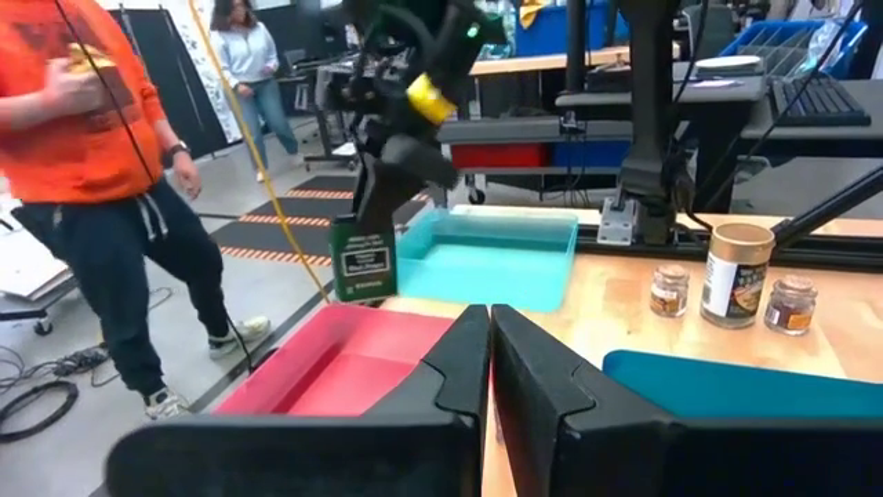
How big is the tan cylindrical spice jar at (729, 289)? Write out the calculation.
Physical size ≈ 11.9 cm
Edge pixels: (721, 326), (746, 224)
Apparent size = √((746 − 721)² + (326 − 224)²) = 105 px
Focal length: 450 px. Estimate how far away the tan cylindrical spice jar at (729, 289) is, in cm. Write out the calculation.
Depth = focal length × physical size ÷ apparent size = 450 × 11.9 ÷ 105 = 51.0 cm
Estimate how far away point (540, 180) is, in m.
2.82
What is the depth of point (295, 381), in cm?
48.8
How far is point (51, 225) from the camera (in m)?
1.32
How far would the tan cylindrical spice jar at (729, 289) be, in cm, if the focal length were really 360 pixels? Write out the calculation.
Depth = focal length × physical size ÷ apparent size = 360 × 11.9 ÷ 105 = 40.8 cm
